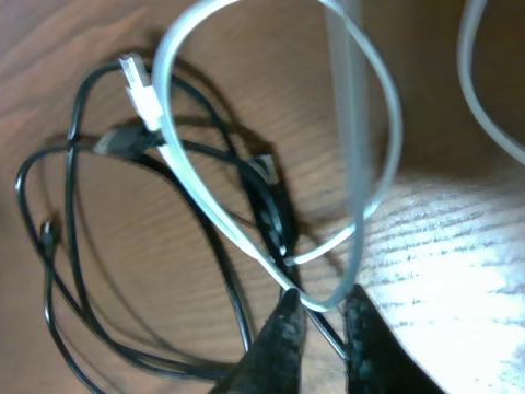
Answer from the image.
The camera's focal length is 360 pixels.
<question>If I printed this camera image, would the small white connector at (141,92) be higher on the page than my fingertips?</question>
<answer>Yes.</answer>
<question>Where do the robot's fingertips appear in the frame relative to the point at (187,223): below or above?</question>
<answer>In the frame, the robot's fingertips are below the point at (187,223).</answer>
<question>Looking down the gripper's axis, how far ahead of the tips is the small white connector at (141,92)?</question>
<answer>Along the gripper's pointing direction, the small white connector at (141,92) lies ahead of the fingertips by 8.8 cm.</answer>
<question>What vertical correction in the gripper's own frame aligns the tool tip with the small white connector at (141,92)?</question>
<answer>For the arm to point straight at the small white connector at (141,92), its up/down shift in the gripper frame is 4.8 cm up.</answer>
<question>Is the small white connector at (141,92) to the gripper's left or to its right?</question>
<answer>To grasp the small white connector at (141,92), the jaws have to slide left.</answer>
